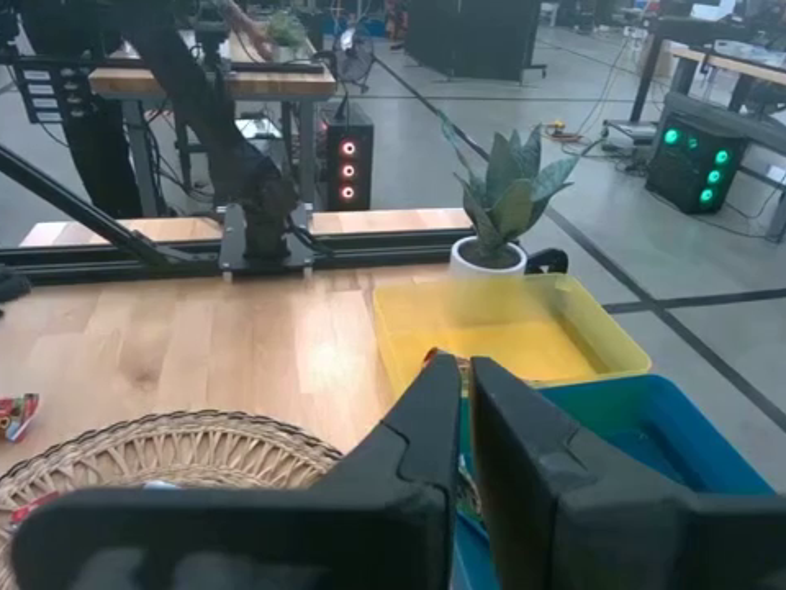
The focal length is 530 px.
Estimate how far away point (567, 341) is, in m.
0.649
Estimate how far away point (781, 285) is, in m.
2.648
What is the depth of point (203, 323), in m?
0.628
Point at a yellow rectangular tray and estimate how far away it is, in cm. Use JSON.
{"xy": [533, 322], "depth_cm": 67.9}
